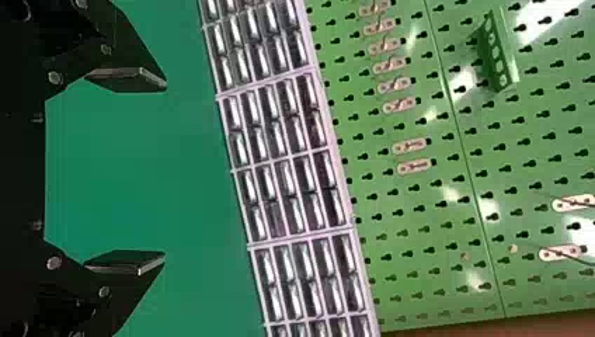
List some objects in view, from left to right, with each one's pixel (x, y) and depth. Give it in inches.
1. white grid tray: [303, 247], 24.0 in
2. green perforated board: [453, 179], 27.3 in
3. green terminal block: [500, 68], 24.8 in

